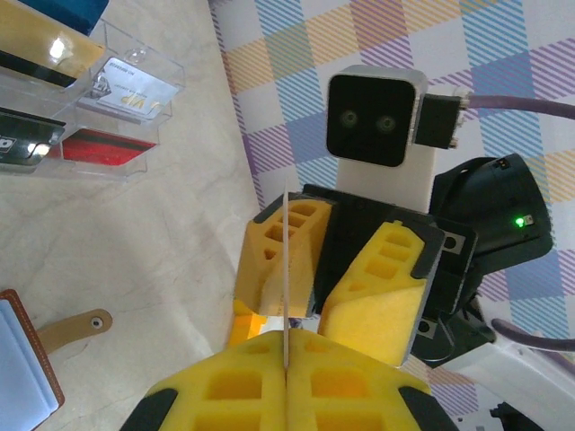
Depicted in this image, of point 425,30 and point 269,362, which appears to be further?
point 425,30

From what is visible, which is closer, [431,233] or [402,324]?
[402,324]

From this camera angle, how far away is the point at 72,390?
0.293 m

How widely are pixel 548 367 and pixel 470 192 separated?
0.194 m

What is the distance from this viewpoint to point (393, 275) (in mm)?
125

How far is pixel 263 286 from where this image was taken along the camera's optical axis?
121mm

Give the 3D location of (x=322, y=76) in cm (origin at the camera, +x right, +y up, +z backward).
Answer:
(8.0, 27.7, -69.7)

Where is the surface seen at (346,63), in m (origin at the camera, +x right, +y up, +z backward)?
(0.124, 0.297, -0.679)

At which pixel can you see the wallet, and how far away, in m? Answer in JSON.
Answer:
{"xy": [22, 355], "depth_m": 0.254}

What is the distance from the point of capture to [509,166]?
22.0 centimetres

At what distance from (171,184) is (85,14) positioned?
0.239 metres

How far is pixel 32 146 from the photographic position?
26.9 centimetres

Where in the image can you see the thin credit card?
(286, 252)

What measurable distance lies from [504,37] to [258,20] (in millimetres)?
452

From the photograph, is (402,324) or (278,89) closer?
(402,324)

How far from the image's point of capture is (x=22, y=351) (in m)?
0.254

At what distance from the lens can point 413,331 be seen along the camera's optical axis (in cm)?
12.5

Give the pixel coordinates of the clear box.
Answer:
(177, 80)

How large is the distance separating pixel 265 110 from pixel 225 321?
440mm

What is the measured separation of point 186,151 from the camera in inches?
20.28
